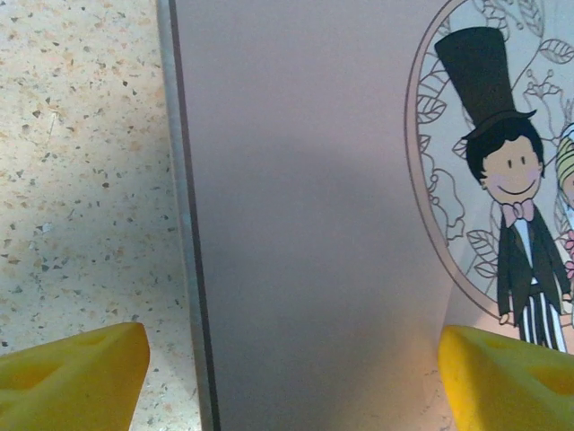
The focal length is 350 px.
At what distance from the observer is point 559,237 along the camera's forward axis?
120 mm

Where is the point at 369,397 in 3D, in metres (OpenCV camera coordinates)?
(0.024, 0.052, 0.098)

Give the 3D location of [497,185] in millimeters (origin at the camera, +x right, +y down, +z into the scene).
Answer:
(70, -10, 116)

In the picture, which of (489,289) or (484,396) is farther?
(489,289)

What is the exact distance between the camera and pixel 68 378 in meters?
0.064

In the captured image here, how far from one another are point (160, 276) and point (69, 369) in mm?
86

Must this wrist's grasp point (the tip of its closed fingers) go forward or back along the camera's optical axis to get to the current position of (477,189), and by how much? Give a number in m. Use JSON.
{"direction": "forward", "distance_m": 0.020}

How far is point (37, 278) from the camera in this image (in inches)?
5.39

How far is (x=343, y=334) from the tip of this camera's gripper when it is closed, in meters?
0.016

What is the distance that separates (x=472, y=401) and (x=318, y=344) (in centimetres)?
3.9

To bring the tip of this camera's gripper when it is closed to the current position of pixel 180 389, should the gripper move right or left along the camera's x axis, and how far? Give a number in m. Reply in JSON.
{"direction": "left", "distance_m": 0.048}

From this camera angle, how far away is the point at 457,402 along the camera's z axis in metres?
0.084

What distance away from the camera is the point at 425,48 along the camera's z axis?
111 millimetres

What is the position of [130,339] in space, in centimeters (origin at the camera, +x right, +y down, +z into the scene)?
(-3.9, 3.1, 8.5)

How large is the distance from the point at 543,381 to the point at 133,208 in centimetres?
14.7

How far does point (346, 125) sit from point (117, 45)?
4.52 inches

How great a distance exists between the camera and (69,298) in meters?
0.140

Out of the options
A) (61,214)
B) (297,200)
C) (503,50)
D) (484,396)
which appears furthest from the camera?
(61,214)

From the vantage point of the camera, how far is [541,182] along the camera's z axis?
0.121 meters

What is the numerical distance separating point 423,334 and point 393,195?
42 mm

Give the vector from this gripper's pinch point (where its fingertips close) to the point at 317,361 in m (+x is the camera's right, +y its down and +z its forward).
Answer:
(0.007, 0.007, 0.004)

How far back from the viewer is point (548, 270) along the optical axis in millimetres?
116

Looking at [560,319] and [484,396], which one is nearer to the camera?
[484,396]

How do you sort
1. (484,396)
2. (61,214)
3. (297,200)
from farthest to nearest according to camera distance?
(61,214) → (297,200) → (484,396)

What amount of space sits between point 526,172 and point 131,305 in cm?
16.1

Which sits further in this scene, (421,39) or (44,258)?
(44,258)

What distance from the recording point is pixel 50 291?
138 millimetres
